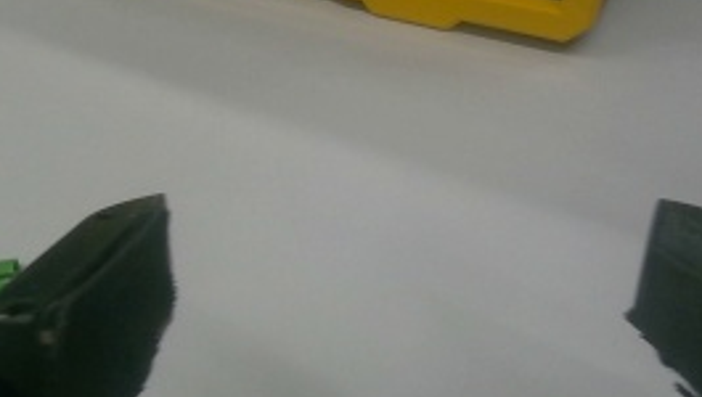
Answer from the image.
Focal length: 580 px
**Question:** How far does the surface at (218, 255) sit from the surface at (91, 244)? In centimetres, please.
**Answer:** 14.2 cm.

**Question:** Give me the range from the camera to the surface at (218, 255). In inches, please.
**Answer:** 8.5 in.

